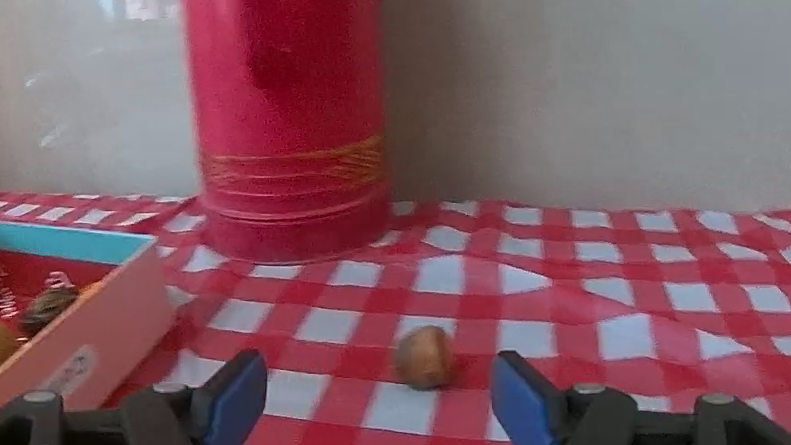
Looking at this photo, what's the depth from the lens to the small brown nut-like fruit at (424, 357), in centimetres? about 26.7 centimetres
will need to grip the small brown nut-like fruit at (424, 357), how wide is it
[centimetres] about 2.9 centimetres
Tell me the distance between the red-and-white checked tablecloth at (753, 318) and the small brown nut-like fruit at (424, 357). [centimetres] about 20.8 centimetres
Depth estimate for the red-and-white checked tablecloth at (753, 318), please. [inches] about 11.9 inches
